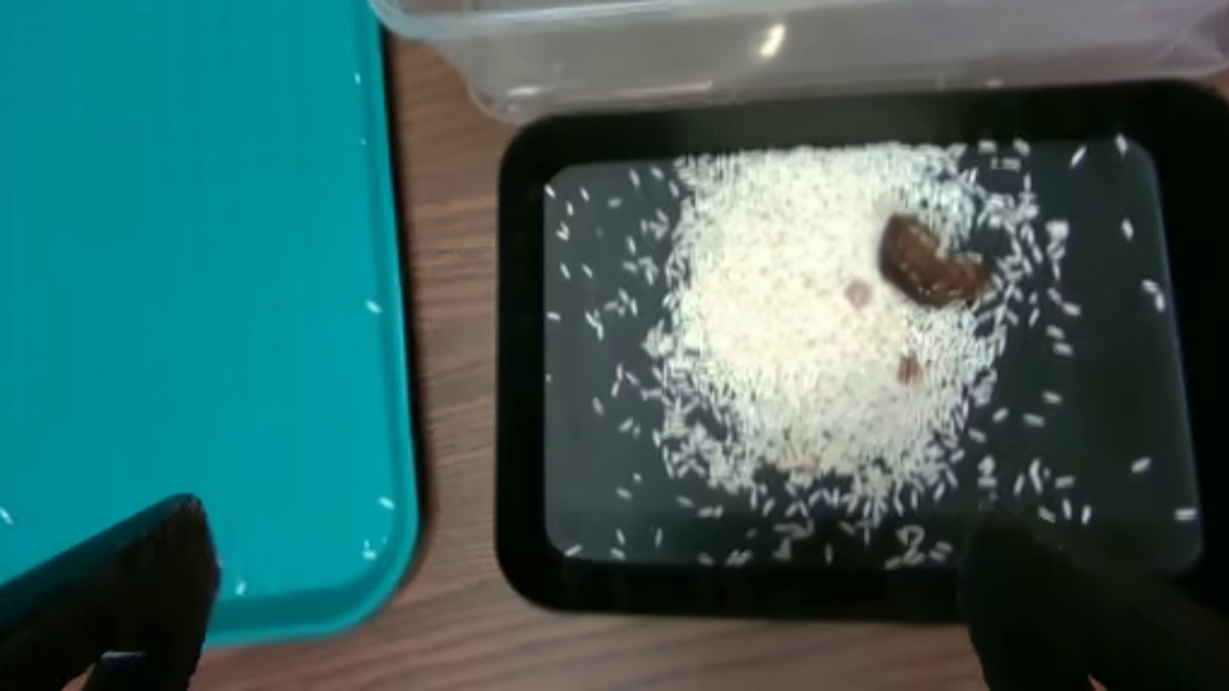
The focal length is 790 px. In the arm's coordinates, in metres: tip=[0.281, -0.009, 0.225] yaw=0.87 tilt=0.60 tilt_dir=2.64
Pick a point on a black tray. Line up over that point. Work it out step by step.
Black tray: pixel (1189, 409)
Going straight down, the gripper lands at: (662, 426)
Error right in the image: about 0.198 m
Error up in the image: about 0.009 m
Image right, in the arm's axes = (cos(yaw), sin(yaw)) = (cos(0.87), sin(0.87)) = (0.645, 0.764)
Image up, in the arm's axes = (-sin(yaw), cos(yaw)) = (-0.764, 0.645)
Move = error right * image right + error up * image up = 0.198 * (0.645, 0.764) + 0.009 * (-0.764, 0.645) = (0.121, 0.157) m
Target = tip + move = (0.281, -0.009) + (0.121, 0.157) = (0.402, 0.148) m
Length of the move = sqrt(0.121^2 + 0.157^2) = 0.198 m
Lined up already (within 0.02 m)? 0.198 >= 0.02, so no
